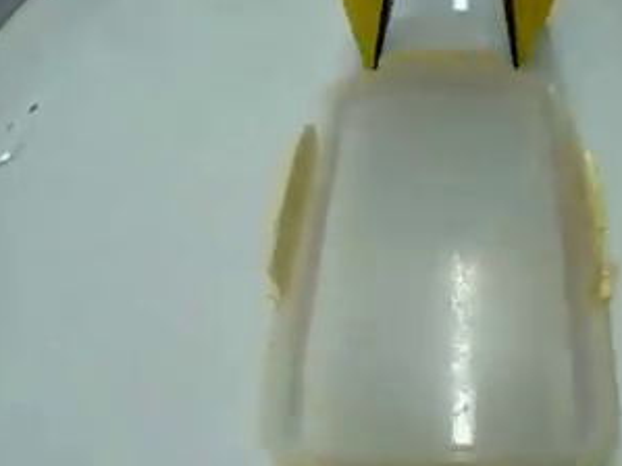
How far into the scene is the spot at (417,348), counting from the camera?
13.0 centimeters

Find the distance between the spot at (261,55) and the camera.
24.9 centimeters

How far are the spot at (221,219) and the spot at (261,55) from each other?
11.7 centimeters

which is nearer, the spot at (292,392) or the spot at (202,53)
the spot at (292,392)

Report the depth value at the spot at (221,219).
18.6 centimeters

